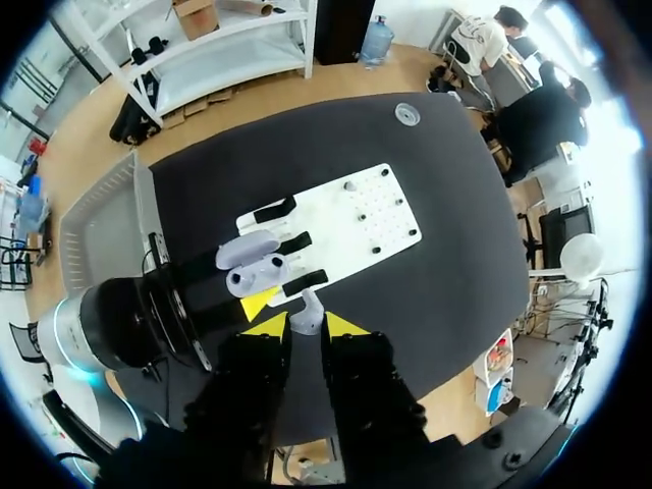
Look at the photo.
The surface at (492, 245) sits 38 centimetres from the camera.
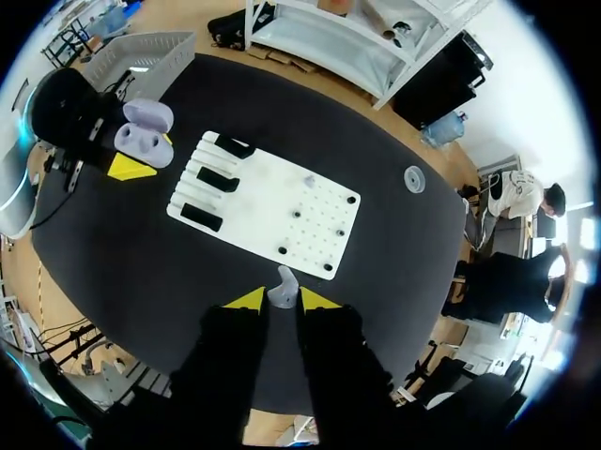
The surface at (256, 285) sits 30 centimetres from the camera.
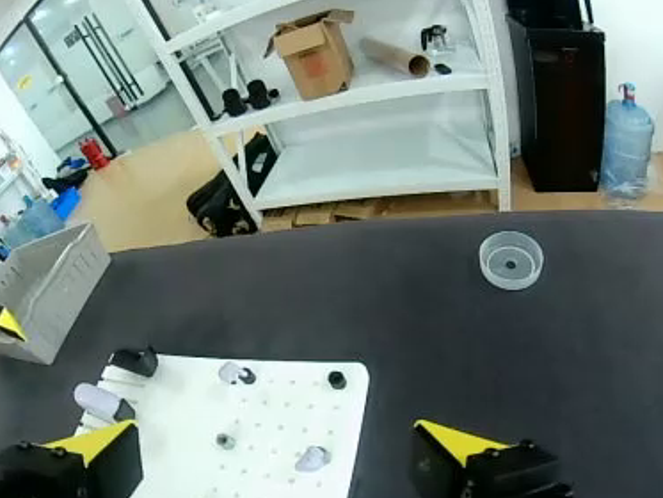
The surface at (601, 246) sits 30 centimetres from the camera.
